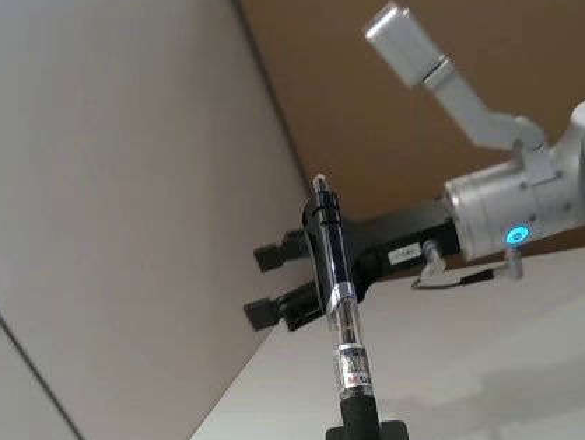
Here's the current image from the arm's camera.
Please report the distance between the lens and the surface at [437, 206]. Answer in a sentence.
The camera depth at the surface at [437, 206] is 38.3 centimeters.

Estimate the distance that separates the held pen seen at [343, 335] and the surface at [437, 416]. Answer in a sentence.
Going straight from the held pen seen at [343, 335] to the surface at [437, 416] covers 38.2 centimeters.

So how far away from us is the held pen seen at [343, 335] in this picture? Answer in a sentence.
Seen from the camera, the held pen seen at [343, 335] lies at a depth of 17.5 centimeters.

